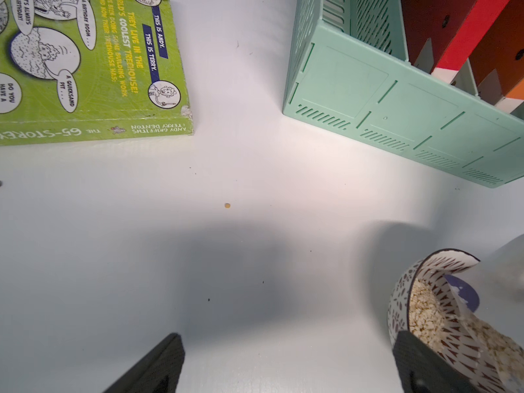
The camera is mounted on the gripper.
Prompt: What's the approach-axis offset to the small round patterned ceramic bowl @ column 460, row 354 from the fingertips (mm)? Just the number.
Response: 50

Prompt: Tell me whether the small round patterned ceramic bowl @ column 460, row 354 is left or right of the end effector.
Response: right

